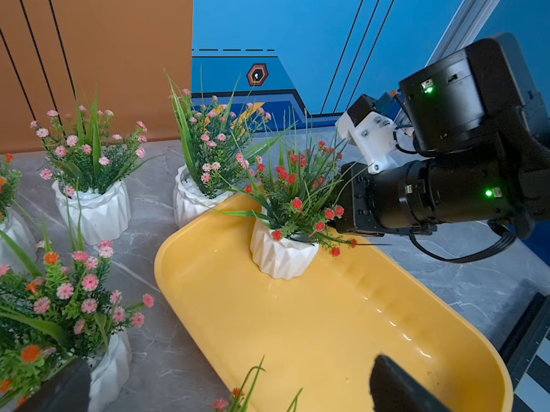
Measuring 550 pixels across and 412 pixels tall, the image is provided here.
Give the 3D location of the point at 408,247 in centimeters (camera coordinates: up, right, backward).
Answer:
(-6.6, 21.9, -52.4)

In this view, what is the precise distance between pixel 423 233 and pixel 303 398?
20.9cm

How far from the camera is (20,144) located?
0.457 meters

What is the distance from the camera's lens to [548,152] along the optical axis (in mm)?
213

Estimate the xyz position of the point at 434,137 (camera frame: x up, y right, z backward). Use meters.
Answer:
(0.050, 0.122, -0.248)

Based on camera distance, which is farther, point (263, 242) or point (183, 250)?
point (263, 242)

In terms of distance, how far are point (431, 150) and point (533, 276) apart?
1.470 ft

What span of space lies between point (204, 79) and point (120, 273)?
1.207 ft

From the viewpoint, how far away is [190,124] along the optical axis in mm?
373

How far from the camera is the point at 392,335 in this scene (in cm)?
40.8

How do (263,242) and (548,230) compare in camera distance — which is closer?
(263,242)

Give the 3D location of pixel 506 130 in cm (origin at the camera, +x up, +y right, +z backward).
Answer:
(4.8, 15.6, -22.5)

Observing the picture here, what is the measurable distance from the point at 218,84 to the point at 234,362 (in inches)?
18.17

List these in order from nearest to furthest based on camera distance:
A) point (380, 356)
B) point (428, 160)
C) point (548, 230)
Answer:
point (380, 356) < point (428, 160) < point (548, 230)

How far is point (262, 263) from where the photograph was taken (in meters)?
0.404

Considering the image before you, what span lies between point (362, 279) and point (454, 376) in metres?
0.143

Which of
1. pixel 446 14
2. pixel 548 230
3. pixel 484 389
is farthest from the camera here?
pixel 446 14

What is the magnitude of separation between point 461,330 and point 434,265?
0.514 feet

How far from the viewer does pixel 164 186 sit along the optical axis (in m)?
0.477

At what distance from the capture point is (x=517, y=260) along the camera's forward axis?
0.568 m

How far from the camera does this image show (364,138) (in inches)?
13.49

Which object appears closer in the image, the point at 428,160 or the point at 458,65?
the point at 458,65

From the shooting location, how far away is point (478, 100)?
0.231 metres
